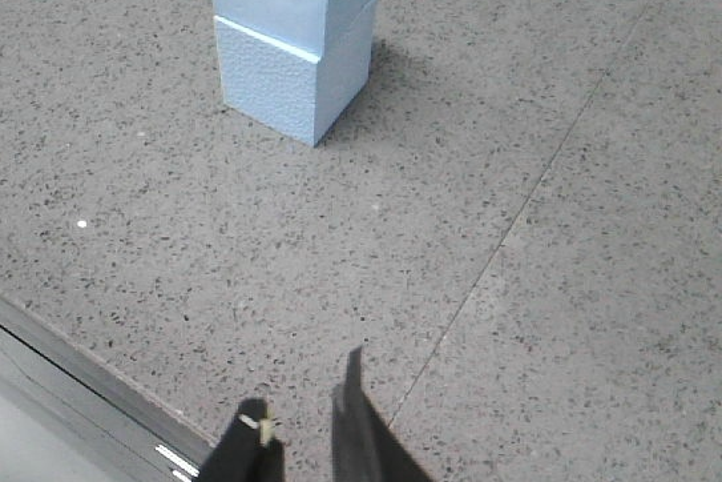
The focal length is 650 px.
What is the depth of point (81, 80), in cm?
37.6
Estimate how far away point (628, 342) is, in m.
0.298
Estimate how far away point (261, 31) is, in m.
0.312
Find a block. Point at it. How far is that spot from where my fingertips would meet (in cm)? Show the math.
Where the fingertips would meet: at (309, 444), depth ≈ 11.7 cm
Block: at (291, 19), depth ≈ 29.6 cm
Ahead = object depth - fingertip depth = 29.6 - 11.7 = 17.9 cm
Right of the fingertips ≈ -0.3 cm
Down from the fingertips ≈ -14.2 cm
Distance = sqrt(ahead^2 + right^2 + down^2) = sqrt(17.9^2 + (-0.3)^2 + (-14.2)^2) = 22.9 cm
